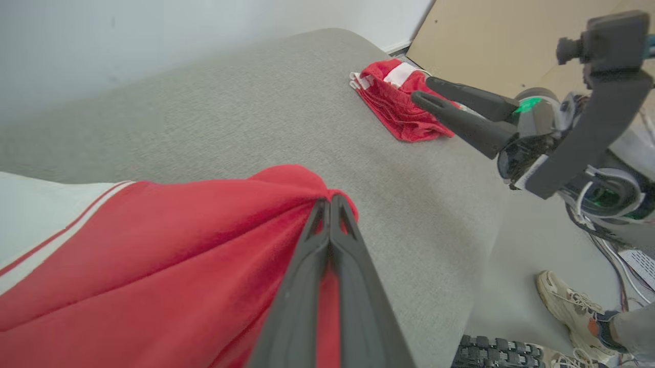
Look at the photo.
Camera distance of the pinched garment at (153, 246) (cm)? 14.5
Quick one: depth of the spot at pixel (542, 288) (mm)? 755
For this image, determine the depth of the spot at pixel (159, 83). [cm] 29.8
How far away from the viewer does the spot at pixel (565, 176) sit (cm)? 15.0
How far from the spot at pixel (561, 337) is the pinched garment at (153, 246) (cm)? 108.5
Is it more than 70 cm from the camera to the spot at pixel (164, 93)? No
